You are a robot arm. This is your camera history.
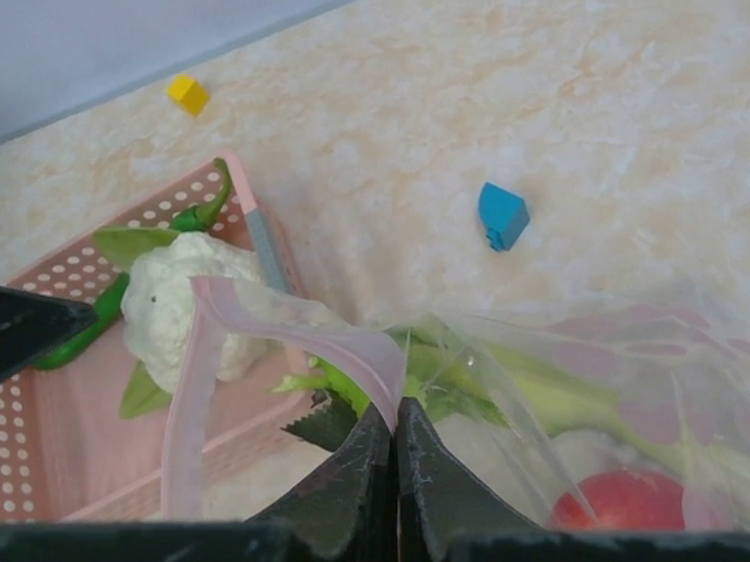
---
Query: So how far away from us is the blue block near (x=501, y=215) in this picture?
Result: About 40.4 cm
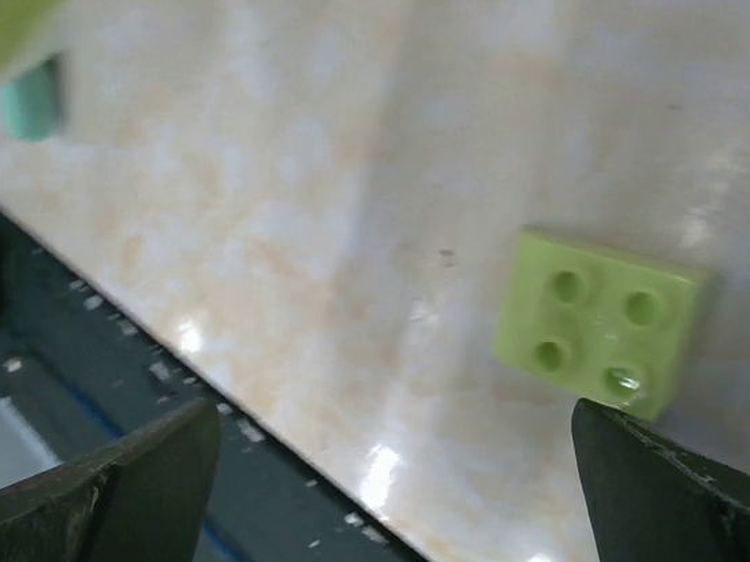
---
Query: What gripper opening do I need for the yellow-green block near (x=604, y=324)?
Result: About 4.6 cm
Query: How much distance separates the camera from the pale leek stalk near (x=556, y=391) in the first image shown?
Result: About 37.0 cm
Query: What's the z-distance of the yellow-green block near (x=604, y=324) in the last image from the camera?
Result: About 13.2 cm
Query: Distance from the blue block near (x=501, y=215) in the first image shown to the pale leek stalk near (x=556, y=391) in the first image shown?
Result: About 12.5 cm
